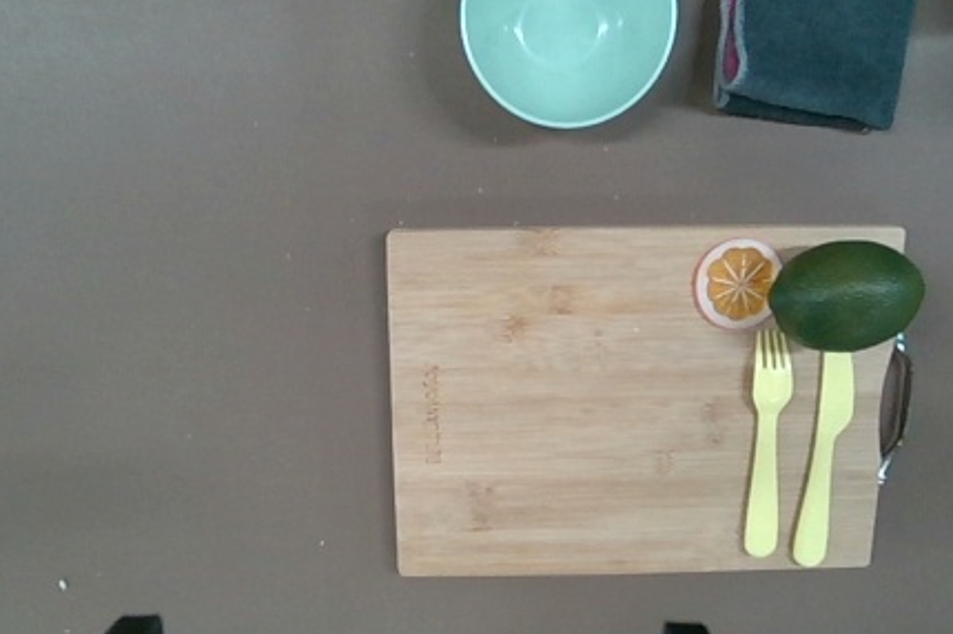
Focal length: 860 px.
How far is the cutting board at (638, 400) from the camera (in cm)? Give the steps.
True size ≈ 27.9 cm
Endpoints: (390, 403), (815, 398)
Apparent size = sqrt((815 - 390)^2 + (403 - 398)^2) = 425 px
Depth = focal length * true size / apparent size = 860 * 27.9 / 425 = 56.5 cm
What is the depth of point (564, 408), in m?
0.563
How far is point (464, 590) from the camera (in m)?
0.607
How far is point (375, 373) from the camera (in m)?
0.571
